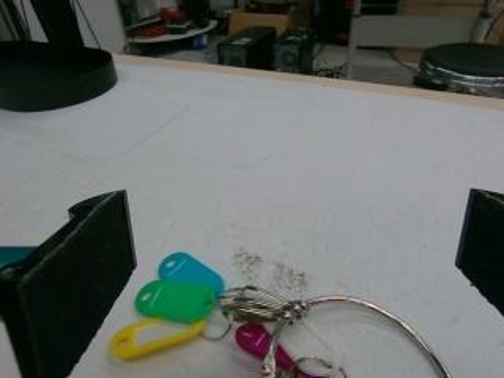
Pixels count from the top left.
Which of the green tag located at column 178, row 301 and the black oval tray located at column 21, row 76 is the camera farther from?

the black oval tray

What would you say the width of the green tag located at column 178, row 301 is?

0.8 in

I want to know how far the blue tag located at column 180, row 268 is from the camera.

8.1 in

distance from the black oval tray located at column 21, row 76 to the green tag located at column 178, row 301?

19.8 in

